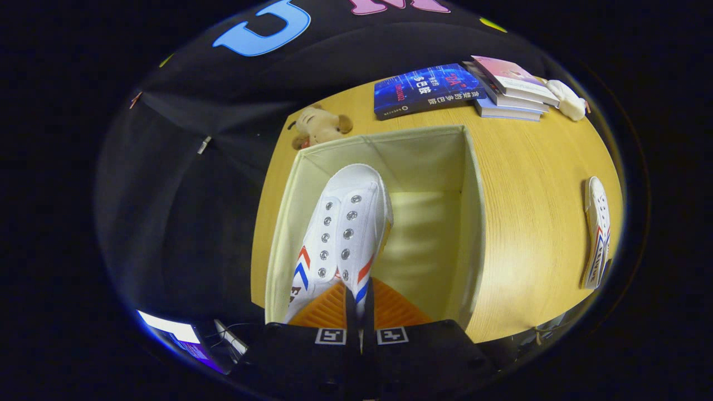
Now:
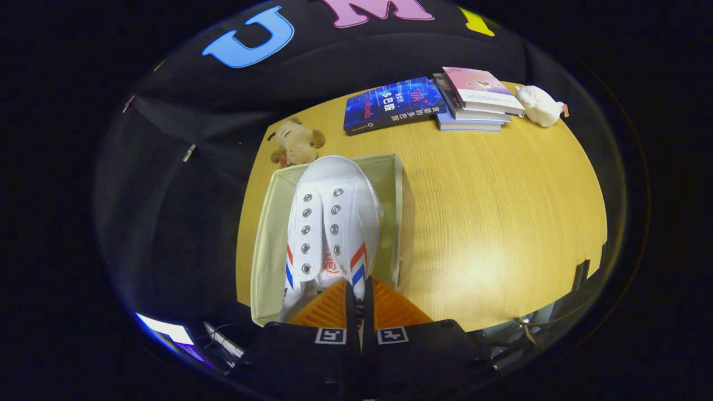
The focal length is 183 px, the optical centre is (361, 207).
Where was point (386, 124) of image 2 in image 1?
[422, 108]
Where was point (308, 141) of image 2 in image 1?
[334, 126]
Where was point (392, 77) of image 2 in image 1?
[419, 64]
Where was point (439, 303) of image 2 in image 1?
[486, 312]
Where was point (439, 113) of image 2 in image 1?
[478, 99]
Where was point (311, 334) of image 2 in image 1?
on the gripper
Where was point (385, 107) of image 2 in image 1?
[420, 90]
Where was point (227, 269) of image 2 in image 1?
[242, 266]
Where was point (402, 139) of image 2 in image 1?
[441, 124]
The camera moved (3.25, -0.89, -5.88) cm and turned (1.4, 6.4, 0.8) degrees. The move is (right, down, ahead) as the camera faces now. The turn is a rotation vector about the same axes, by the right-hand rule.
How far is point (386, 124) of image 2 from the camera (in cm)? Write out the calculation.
Match in image 1: (422, 108)
Lens distortion: too large to triangulate
Depth by eye ≈ 41.4 cm
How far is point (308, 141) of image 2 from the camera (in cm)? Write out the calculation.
Match in image 1: (334, 126)
Lens distortion: too large to triangulate
Depth by eye ≈ 48.6 cm
